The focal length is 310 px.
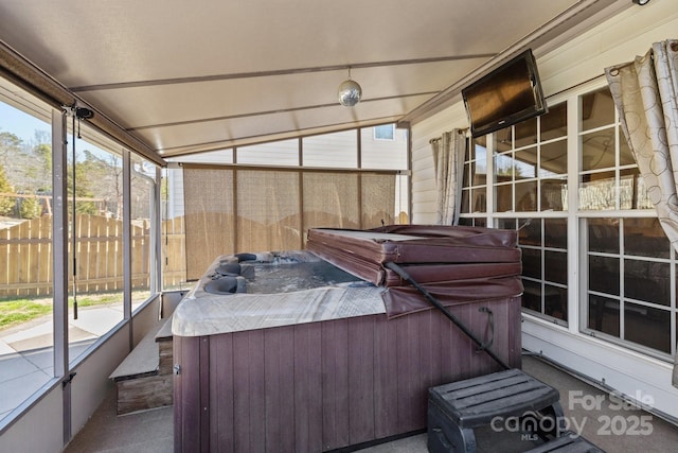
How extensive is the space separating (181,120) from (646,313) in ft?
14.4

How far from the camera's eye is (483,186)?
389 cm

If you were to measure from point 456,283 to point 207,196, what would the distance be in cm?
393

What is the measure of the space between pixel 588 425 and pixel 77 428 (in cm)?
347

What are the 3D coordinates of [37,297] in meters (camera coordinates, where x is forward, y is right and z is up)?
(2.01, -1.92, -0.45)

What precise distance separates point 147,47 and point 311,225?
3526 millimetres

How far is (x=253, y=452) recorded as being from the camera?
1.64 meters

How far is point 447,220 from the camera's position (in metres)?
4.20

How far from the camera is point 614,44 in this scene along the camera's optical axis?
240 centimetres

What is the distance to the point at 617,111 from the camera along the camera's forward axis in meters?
2.36

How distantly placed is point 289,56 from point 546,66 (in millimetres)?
2431

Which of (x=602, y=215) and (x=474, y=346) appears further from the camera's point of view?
(x=602, y=215)

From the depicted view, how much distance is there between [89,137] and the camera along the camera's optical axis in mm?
2904

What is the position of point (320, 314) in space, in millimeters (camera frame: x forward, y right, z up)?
(1718, -101, -480)

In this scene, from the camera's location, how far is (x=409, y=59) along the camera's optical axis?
293 centimetres

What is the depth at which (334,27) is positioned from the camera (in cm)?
212

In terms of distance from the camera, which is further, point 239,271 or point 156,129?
point 156,129

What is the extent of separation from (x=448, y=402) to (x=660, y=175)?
6.42 ft

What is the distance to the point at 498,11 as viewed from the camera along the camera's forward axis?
2.26 m

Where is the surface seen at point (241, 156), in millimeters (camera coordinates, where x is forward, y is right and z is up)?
(4898, -1526, 1089)

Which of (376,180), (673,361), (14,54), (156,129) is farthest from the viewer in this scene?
(376,180)

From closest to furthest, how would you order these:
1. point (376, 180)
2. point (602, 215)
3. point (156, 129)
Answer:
point (602, 215)
point (156, 129)
point (376, 180)
